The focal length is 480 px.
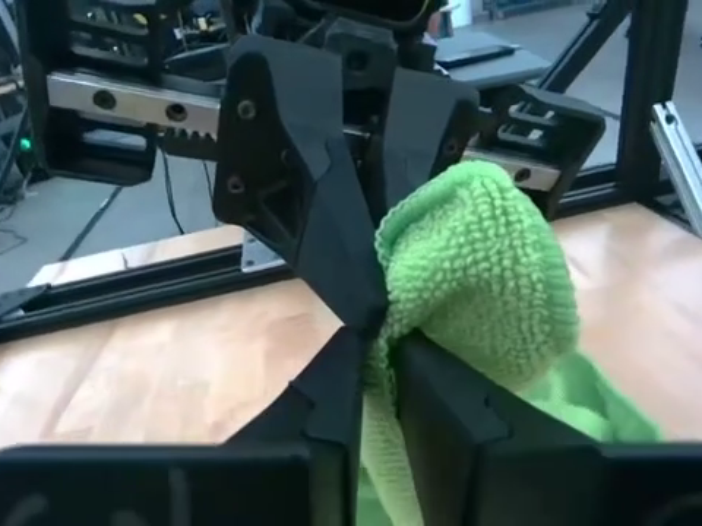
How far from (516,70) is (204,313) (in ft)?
2.515

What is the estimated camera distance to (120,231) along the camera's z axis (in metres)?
3.100

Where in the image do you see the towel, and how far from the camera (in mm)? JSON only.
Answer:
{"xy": [478, 278], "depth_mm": 88}

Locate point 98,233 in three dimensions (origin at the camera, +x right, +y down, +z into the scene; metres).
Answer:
(-1.710, -0.204, 3.138)

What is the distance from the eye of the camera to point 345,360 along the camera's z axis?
0.085 m

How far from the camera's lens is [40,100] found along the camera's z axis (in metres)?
0.134

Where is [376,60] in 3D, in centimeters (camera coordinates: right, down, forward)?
(0.8, -6.3, 14.8)

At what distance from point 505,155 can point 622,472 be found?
0.512ft

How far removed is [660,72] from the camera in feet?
1.532

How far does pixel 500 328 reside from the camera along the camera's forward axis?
9.3 cm

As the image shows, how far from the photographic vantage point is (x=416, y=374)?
3.34 inches

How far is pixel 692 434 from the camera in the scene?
0.283 metres

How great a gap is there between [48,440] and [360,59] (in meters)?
0.385

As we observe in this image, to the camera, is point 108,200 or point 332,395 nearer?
point 332,395

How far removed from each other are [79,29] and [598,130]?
0.172 metres

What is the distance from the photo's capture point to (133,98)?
140mm

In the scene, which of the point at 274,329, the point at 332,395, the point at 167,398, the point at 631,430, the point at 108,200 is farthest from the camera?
the point at 108,200

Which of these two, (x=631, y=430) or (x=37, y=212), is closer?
(x=631, y=430)
